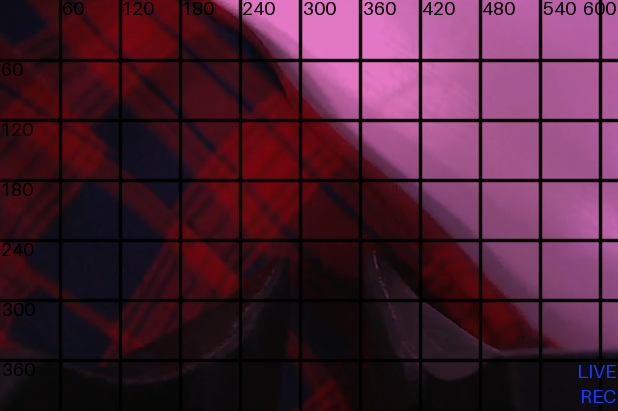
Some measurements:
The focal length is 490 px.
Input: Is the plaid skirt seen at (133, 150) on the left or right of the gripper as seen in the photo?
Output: left
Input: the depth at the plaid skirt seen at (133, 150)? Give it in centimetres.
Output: ~19.9 centimeters
